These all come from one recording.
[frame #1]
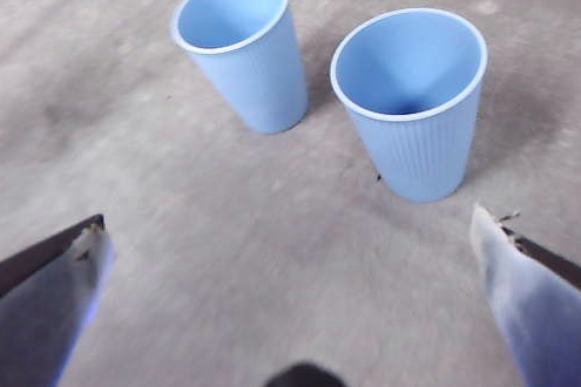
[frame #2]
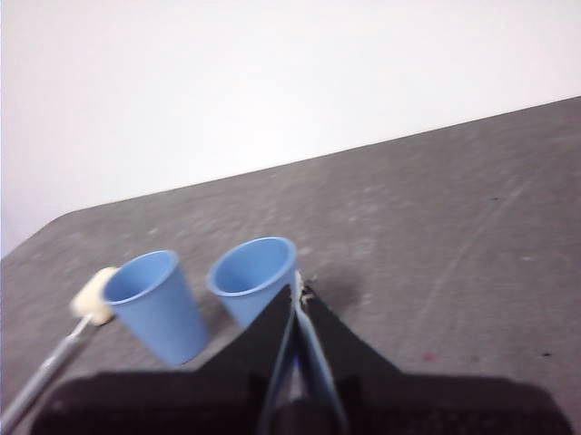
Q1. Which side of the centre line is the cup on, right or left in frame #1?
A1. Right

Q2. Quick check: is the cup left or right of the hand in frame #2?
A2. Left

